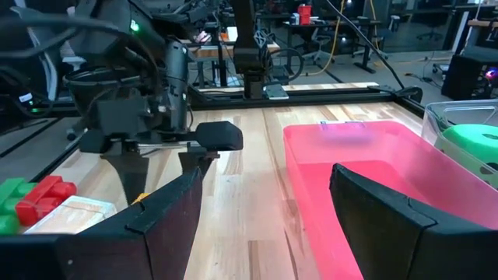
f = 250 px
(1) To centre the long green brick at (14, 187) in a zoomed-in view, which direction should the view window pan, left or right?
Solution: left
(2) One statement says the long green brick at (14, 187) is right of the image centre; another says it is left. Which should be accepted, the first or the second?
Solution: the second
